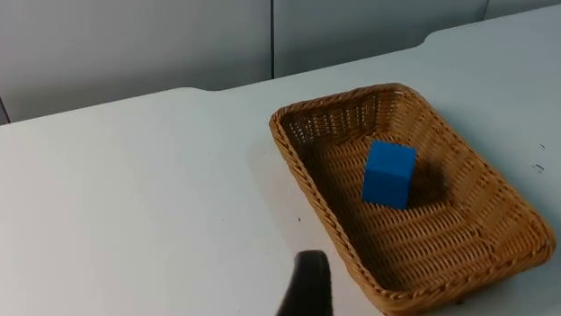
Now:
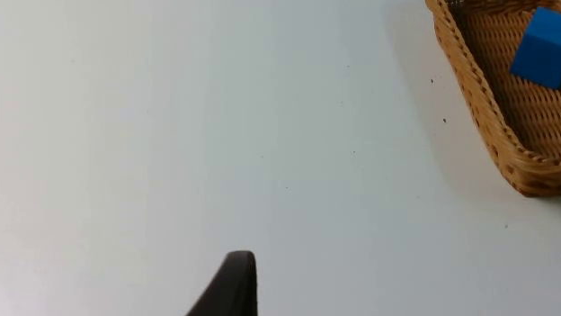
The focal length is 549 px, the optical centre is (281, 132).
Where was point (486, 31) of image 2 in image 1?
[338, 161]
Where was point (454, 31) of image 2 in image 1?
[306, 178]
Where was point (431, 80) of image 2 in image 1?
[298, 218]
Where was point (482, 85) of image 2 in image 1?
[337, 229]
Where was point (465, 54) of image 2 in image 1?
[318, 200]
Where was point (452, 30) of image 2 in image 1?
[304, 177]
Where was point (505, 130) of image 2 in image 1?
[363, 271]
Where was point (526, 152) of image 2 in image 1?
[383, 292]
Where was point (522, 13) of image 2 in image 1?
[365, 138]
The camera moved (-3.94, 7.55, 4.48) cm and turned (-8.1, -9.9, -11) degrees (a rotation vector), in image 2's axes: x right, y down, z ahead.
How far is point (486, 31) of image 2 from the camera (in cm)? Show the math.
Same point in image 1: (338, 161)
Lens distortion: small
With the camera's turn undone = (338, 161) rotated by (8.1, 9.9, 11) degrees = (437, 103)
Parallax in y = 103 - 31 = 72 px
Pixels from centre = 103 - 132 = -29 px
Depth = (focal length × move down - pixels from centre × move ahead) / parallax = (549 × 7.55 - (-29) × 4.48) / 72 = (4144.95 - (-129.92)) / 72 = 4274.87 / 72 = 59.4 cm
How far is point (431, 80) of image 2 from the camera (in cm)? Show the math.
Same point in image 1: (298, 218)
Lens distortion: small
With the camera's turn undone = (298, 218) rotated by (8.1, 9.9, 11) degrees = (384, 152)
Parallax in y = 152 - 80 = 72 px
Pixels from centre = 152 - 132 = 20 px
Depth = (focal length × move down - pixels from centre × move ahead) / parallax = (549 × 7.55 - 20 × 4.48) / 72 = (4144.95 - 89.6) / 72 = 4055.35 / 72 = 56.3 cm
